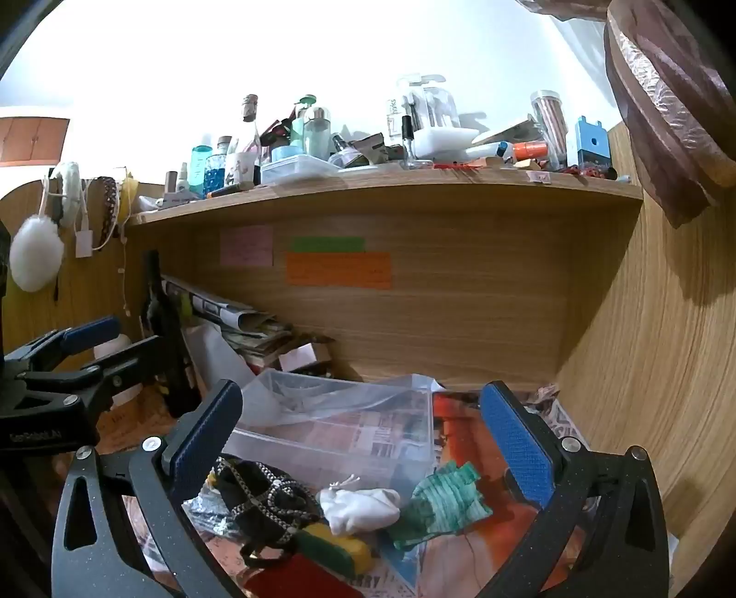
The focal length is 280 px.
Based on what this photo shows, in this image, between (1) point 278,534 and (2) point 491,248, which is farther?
(2) point 491,248

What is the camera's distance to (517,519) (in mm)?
198

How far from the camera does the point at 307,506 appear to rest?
227 millimetres

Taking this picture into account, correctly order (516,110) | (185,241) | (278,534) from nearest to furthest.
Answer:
(278,534) < (516,110) < (185,241)

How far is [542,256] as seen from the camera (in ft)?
1.295

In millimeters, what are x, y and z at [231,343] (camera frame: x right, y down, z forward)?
(-226, 67, 454)

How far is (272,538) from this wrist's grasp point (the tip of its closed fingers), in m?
0.189

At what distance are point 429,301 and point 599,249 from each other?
291 mm

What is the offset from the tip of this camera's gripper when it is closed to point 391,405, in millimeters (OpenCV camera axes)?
(46, 122, 299)

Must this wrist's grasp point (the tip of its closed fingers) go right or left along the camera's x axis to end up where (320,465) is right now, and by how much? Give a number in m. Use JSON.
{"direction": "left", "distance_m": 0.044}

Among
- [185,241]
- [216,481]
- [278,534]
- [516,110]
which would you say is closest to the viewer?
[278,534]

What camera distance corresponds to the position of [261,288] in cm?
56.3

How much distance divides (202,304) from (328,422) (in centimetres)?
29.9

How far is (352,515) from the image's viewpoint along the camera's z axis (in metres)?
0.178

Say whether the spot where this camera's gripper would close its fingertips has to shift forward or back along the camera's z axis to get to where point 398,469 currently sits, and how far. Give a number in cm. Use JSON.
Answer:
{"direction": "forward", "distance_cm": 11.8}

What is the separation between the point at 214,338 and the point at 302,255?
0.223 meters

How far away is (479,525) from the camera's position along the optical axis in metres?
0.205

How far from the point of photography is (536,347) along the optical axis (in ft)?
1.394

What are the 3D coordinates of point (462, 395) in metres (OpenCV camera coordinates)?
(0.184, 0.165, 0.480)

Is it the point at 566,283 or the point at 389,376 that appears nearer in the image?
the point at 566,283

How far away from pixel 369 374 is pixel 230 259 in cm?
38.3

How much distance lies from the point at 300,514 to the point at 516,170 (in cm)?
36.8

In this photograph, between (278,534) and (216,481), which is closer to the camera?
(278,534)

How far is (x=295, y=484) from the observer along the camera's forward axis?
0.815 ft

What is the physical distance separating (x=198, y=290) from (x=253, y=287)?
0.126 meters

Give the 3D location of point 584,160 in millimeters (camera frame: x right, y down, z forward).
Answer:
(257, -167, 220)

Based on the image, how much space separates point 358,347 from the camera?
52.6 centimetres
